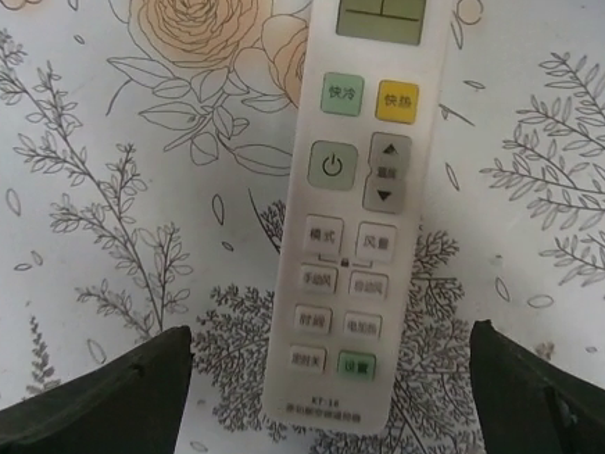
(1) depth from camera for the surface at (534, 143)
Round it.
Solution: 0.16 metres
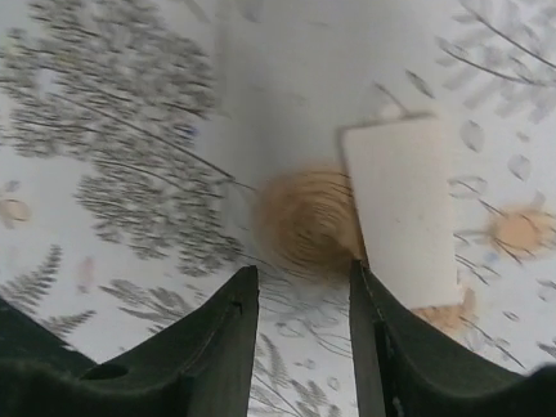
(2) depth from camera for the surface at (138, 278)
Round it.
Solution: 0.16 metres
